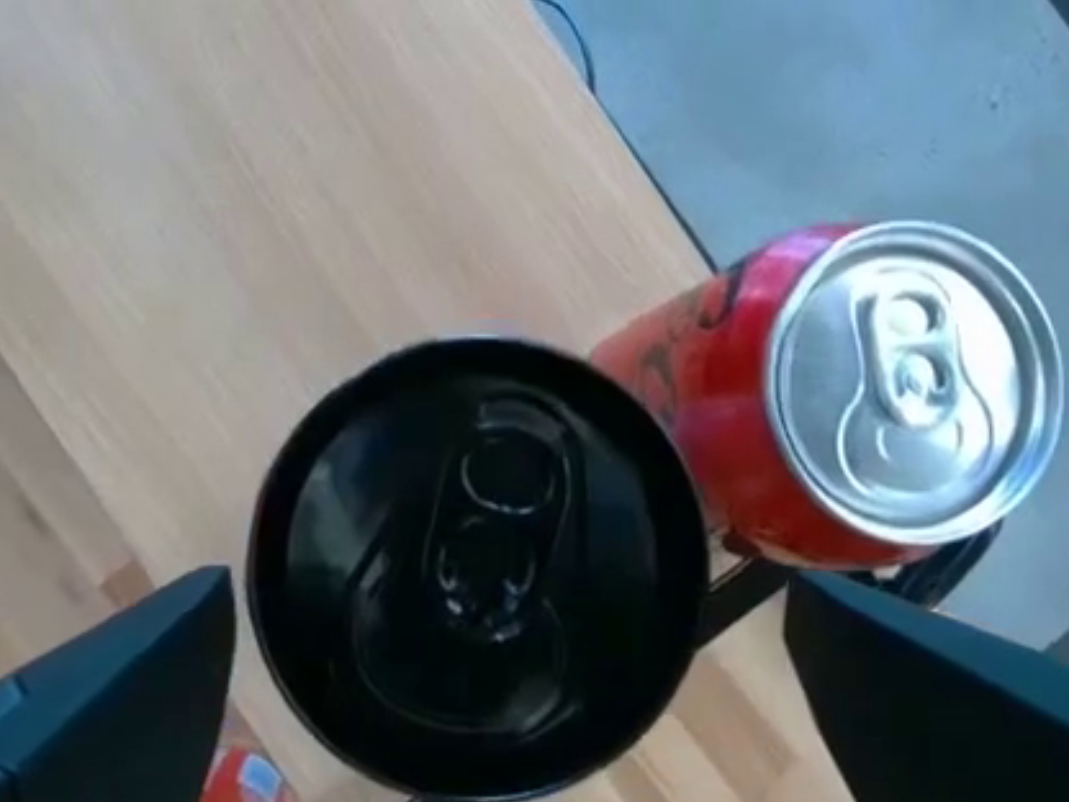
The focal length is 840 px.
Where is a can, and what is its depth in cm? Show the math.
Position in the image: (844, 376)
Edge pixels: (767, 244), (939, 545)
Span in the image = √((939 − 767)² + (545 − 244)²) = 347 px
Real span ≈ 6.0 cm
Depth = focal length × real span ÷ span in the image = 840 × 6.0 ÷ 347 = 14.5 cm
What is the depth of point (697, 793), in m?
0.405
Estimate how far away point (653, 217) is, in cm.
26.4
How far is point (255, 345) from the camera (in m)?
0.249
